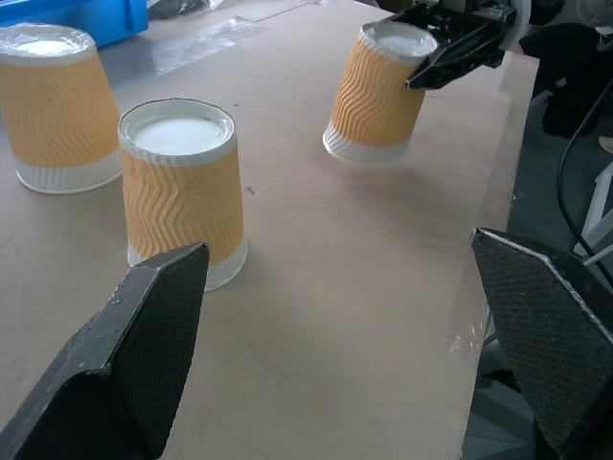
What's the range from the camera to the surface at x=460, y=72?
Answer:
28.6 cm
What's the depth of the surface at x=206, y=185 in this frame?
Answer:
18.0 cm
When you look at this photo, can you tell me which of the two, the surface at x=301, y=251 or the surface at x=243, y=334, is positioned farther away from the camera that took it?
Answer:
The surface at x=301, y=251
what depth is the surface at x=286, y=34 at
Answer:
52.9 cm
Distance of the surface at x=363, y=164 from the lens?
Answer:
32.9 cm
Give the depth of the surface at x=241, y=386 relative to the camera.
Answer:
18.1 cm
